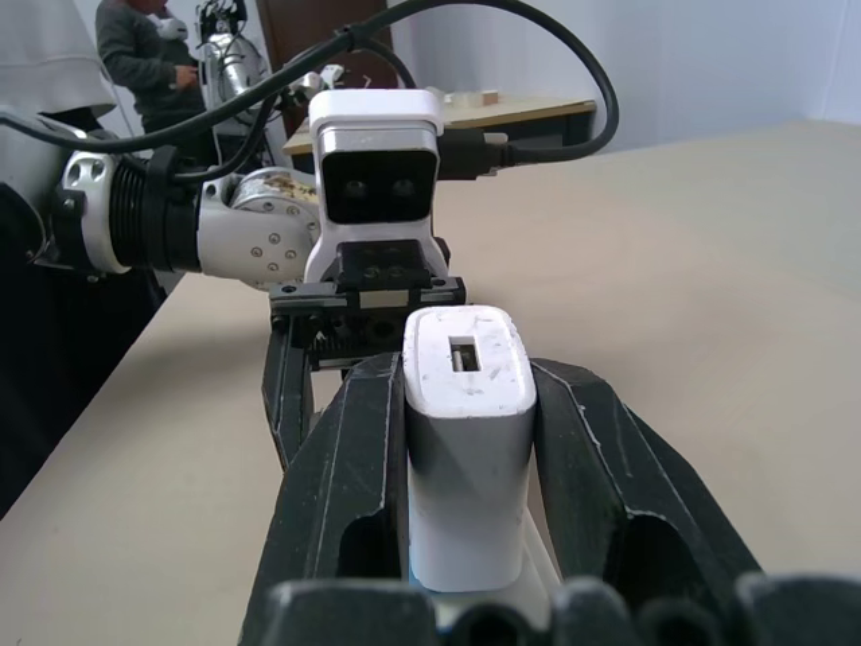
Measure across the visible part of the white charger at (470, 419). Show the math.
Real span ≈ 5.7 cm
Edges: (467, 306), (476, 589)
Apparent span = √((476 − 467)² + (589 − 306)²) = 283 px
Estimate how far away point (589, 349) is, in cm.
26.9
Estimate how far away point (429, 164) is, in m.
0.179
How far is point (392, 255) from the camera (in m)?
0.200
